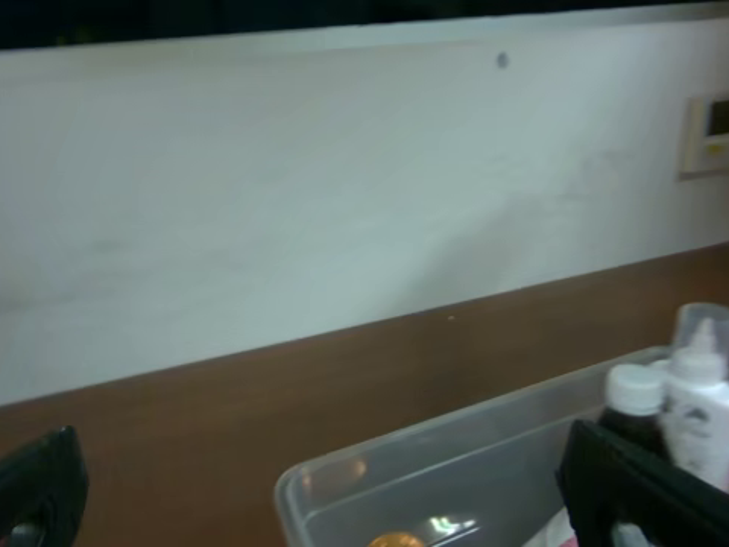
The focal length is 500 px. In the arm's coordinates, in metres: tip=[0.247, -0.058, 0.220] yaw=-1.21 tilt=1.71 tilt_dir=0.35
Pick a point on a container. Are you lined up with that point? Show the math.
Container: at (445, 483)
Going straight down, the gripper lands: below the image
Error right in the image: about 0.061 m
Error up in the image: about 0.185 m
Image right, in the arm's axes = (cos(yaw), sin(yaw)) = (cos(-1.21), sin(-1.21)) = (0.353, -0.936)
Image up, in the arm's axes = (-sin(yaw), cos(yaw)) = (0.936, 0.353)
Move = error right * image right + error up * image up = 0.061 * (0.353, -0.936) + 0.185 * (0.936, 0.353) = (0.195, 0.008) m
Goal = tip + move = (0.247, -0.058) + (0.195, 0.008) = (0.442, -0.050) m
Length of the move = sqrt(0.195^2 + 0.008^2) = 0.195 m
Lined up (within 0.02 m)? 0.195 >= 0.02, so no
